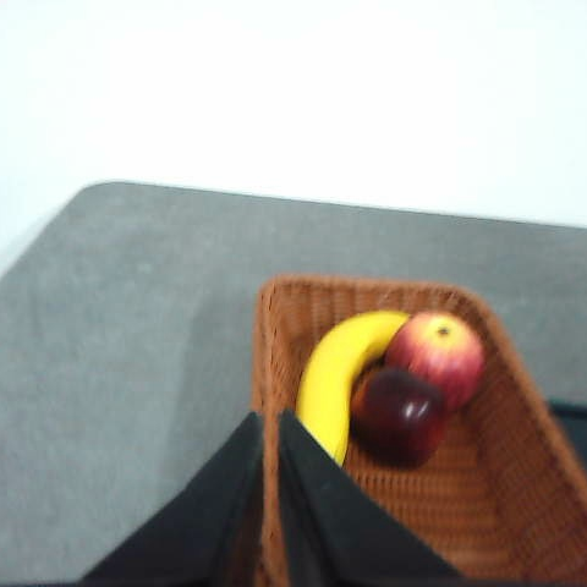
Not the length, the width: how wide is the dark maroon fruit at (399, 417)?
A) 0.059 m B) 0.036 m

A) 0.059 m

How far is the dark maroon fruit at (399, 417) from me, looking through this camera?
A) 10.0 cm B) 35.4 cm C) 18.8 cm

B) 35.4 cm

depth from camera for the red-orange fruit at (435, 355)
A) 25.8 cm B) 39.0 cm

B) 39.0 cm

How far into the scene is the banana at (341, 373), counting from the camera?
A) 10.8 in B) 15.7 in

B) 15.7 in

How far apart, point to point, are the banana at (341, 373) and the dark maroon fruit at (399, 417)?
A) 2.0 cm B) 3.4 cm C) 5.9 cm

C) 5.9 cm

